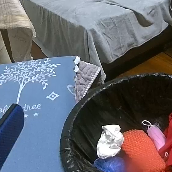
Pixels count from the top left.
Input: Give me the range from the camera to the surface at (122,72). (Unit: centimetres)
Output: Approximately 128.3 centimetres
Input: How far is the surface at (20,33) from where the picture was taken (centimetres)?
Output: Approximately 83.6 centimetres
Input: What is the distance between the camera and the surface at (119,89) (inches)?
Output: Approximately 18.0 inches
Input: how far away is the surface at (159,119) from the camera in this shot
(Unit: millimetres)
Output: Approximately 476 millimetres
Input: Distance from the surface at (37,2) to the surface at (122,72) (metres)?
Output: Approximately 0.928 metres
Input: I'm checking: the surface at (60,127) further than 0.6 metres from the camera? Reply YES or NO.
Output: NO
